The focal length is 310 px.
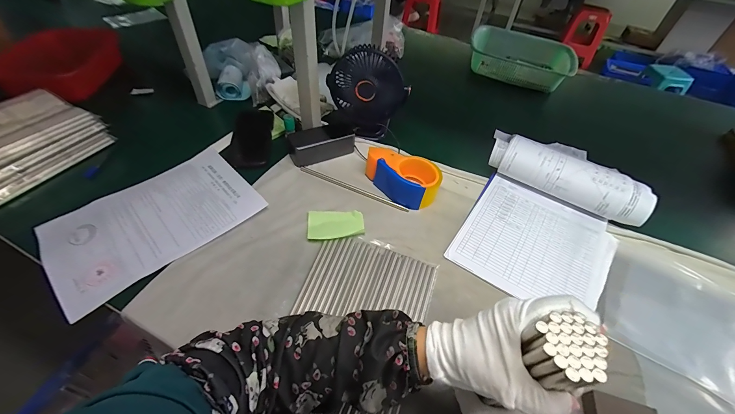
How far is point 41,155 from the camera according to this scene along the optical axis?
1.892 feet

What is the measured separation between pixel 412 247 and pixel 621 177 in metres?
0.399

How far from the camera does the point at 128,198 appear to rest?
0.530 m

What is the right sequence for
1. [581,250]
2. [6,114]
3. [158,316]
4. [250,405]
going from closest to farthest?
[250,405] < [158,316] < [581,250] < [6,114]

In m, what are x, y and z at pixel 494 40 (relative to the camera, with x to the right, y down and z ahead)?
(0.429, -0.563, 1.062)

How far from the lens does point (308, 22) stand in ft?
1.684

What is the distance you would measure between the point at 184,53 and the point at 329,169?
41.4 cm

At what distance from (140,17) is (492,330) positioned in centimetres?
162.2

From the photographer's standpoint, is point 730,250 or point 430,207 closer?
point 430,207

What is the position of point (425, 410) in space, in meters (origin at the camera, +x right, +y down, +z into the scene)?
(0.067, 0.235, 0.362)

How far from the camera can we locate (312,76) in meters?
0.579

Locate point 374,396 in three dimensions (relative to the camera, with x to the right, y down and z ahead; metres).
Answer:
(0.006, 0.156, 0.259)

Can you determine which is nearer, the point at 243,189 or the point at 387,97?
the point at 243,189

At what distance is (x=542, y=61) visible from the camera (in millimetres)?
1055

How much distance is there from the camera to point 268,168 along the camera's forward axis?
24.56 inches

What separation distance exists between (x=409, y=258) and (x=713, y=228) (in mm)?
764

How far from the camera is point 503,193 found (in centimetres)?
60.9

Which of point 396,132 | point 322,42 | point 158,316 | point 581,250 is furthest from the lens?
point 396,132

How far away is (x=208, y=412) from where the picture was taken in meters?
0.225

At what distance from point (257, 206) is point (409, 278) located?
281 millimetres

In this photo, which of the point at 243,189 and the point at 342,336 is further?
the point at 243,189

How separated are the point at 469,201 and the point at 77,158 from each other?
77.1 cm

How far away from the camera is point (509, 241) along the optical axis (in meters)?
0.530
